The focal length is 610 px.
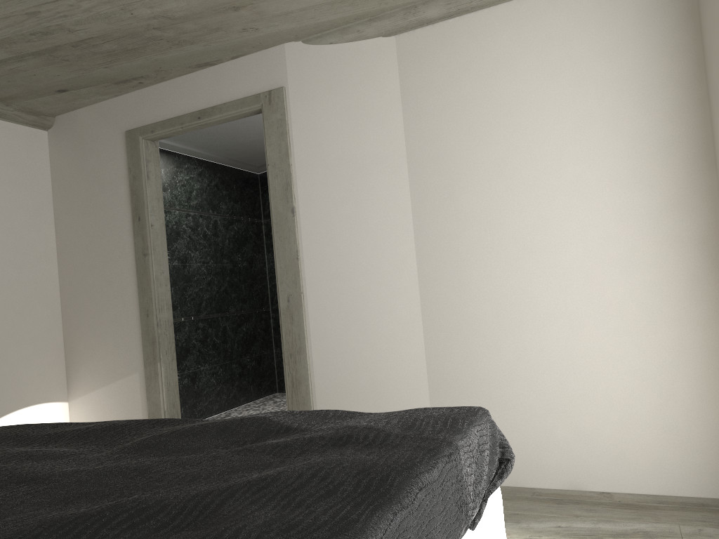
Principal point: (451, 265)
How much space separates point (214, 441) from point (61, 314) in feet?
13.0

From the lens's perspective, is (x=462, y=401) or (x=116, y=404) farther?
(x=116, y=404)

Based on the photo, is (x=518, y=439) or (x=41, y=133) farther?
(x=41, y=133)

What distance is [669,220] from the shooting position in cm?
306

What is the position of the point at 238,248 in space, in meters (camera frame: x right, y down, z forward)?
(-2.53, -0.20, 7.27)

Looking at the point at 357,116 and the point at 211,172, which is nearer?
the point at 357,116

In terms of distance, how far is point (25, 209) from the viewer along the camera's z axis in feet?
15.3

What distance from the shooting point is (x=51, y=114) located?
4.84 metres

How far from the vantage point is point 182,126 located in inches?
169

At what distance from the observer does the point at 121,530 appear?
3.53 feet

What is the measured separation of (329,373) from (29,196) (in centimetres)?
290

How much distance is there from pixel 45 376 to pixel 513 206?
3.87 metres

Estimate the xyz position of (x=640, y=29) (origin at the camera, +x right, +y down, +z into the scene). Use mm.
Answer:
(960, -1196, 3109)

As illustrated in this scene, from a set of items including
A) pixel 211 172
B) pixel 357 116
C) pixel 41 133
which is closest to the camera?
pixel 357 116

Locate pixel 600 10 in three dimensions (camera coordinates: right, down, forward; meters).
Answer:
(0.78, -1.32, 3.19)

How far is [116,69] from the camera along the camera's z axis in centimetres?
406

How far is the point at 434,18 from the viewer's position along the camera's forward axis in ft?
11.7

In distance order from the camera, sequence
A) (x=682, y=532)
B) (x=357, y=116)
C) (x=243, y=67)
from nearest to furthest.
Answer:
1. (x=682, y=532)
2. (x=357, y=116)
3. (x=243, y=67)

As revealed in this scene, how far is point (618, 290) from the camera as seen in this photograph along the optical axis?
10.4ft

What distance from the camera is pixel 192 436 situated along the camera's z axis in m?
1.79

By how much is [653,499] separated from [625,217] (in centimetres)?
142

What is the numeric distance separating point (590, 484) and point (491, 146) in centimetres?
191

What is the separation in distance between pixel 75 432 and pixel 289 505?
1363mm
